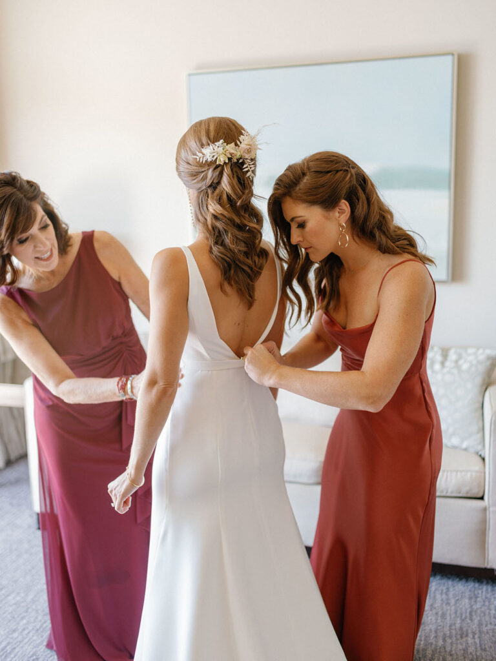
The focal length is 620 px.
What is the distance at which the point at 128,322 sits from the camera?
7.08ft

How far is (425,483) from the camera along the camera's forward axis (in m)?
1.75

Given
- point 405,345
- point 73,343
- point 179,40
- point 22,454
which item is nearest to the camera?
point 405,345

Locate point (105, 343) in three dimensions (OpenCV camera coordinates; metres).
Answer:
(-0.48, 0.04, 2.08)

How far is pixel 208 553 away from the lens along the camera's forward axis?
157cm

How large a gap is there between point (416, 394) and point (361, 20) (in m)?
2.42

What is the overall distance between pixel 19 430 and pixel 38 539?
123 centimetres

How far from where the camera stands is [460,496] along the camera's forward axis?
2688mm

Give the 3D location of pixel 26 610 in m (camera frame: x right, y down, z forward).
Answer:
(-0.92, 1.17, 2.57)

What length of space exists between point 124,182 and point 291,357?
238cm

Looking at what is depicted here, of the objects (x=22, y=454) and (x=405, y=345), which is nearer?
(x=405, y=345)

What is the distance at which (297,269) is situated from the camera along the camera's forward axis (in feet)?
5.54

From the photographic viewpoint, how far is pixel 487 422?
2672mm

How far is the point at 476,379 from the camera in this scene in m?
2.95

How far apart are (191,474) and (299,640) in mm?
528

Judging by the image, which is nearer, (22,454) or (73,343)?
(73,343)

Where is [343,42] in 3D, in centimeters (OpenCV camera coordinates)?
(52, -156, 335)

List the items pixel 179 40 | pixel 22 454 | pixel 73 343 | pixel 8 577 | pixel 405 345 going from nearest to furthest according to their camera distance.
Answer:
pixel 405 345, pixel 73 343, pixel 8 577, pixel 179 40, pixel 22 454

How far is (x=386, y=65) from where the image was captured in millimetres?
3270

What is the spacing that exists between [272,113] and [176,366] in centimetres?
244

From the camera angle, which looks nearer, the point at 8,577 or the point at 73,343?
the point at 73,343

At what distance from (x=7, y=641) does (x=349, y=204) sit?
2.07m

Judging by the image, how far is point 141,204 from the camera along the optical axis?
3.85 metres
